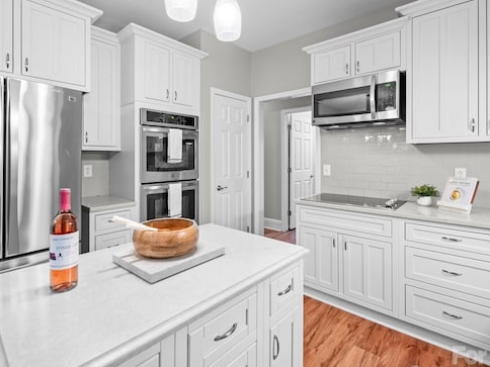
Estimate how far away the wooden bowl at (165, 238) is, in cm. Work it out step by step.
Edges: (132, 238), (198, 238)
Physical size: about 24.3 cm
Size in the image = 198 - 132 = 66 px
Focal length: about 290 px
Depth = focal length * physical size / size in the image = 290 * 24.3 / 66 = 106.8 cm
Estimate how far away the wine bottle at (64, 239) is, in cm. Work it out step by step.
Edges: (64, 187), (64, 291)
Physical size: about 32.4 cm
Size in the image = 291 - 187 = 104 px
Depth = focal length * physical size / size in the image = 290 * 32.4 / 104 = 90.3 cm
